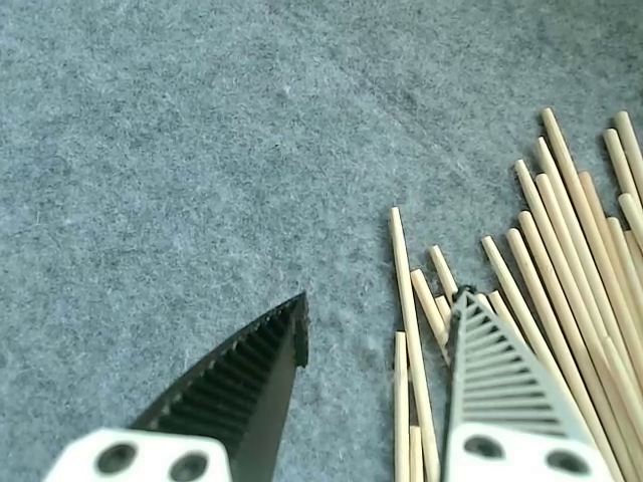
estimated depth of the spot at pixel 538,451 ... 0.073 m
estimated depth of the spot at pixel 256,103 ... 0.211 m
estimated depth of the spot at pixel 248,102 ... 0.210 m
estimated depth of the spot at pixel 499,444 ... 0.074 m
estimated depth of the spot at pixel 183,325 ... 0.183 m
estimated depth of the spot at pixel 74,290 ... 0.182 m
